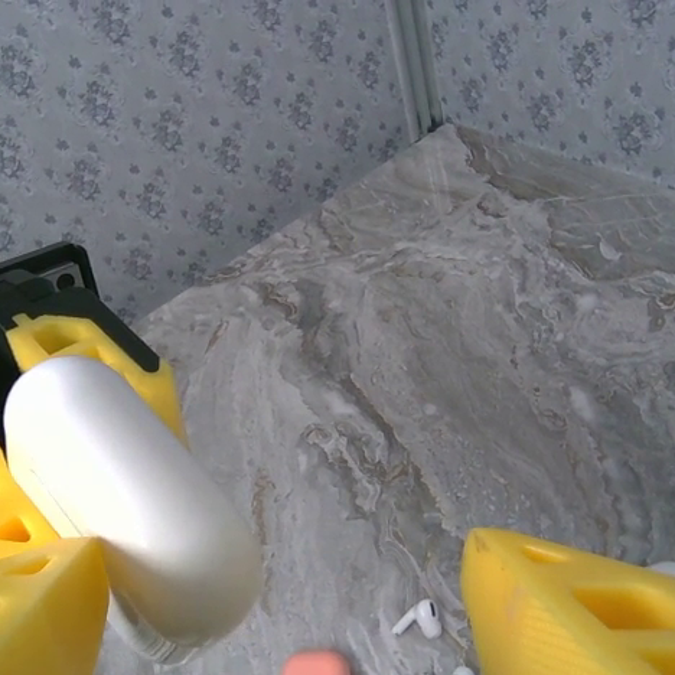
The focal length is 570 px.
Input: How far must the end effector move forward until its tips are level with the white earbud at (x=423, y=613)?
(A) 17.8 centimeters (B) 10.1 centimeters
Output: (A)
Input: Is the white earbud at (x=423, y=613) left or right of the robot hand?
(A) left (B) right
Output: (B)
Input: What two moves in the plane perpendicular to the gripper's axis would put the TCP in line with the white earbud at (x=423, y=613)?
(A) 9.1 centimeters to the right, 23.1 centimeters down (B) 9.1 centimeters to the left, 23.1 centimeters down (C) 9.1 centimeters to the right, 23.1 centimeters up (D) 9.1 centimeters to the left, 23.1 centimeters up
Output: (A)
